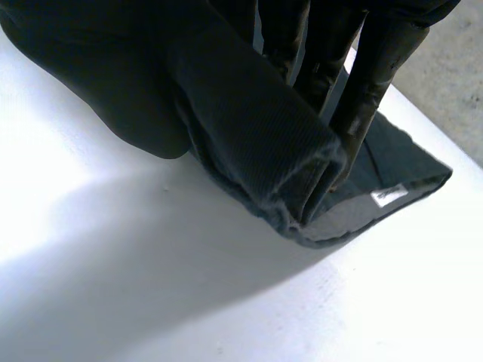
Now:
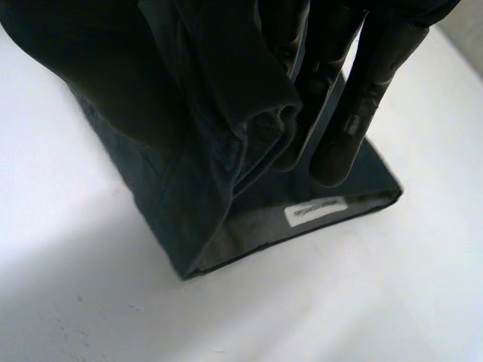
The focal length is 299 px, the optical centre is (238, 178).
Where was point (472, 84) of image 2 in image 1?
[435, 134]
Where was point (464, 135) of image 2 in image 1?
[451, 186]
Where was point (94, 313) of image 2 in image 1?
out of view
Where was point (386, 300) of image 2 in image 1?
out of view
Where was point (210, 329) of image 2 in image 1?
out of view
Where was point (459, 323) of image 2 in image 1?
out of view
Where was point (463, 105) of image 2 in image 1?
[437, 154]
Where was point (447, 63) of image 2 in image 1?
[409, 115]
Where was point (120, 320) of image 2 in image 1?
out of view
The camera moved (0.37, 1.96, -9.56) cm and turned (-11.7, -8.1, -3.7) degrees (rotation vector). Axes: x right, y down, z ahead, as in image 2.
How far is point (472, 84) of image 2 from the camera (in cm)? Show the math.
In image 1: (435, 134)
Lens distortion: small
With the camera's turn undone = (435, 134) rotated by (11.7, 8.1, 3.7) degrees = (521, 76)
Disparity in x = 521 - 472 = 49 px
Pixels from centre = 521 - 238 = 283 px
Depth = (focal length * move right - pixels from centre * move ahead) / disparity = (299 * 0.37 - 283 * (-9.56)) / 49 = (110.63 - (-2705.48)) / 49 = 2816.11 / 49 = 57.5 cm
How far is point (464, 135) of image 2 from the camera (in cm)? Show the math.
In image 1: (451, 186)
Lens distortion: small
With the camera's turn undone = (451, 186) rotated by (11.7, 8.1, 3.7) degrees = (526, 139)
Disparity in x = 526 - 464 = 62 px
Pixels from centre = 526 - 238 = 288 px
Depth = (focal length * move right - pixels from centre * move ahead) / disparity = (299 * 0.37 - 288 * (-9.56)) / 62 = (110.63 - (-2753.28)) / 62 = 2863.91 / 62 = 46.2 cm
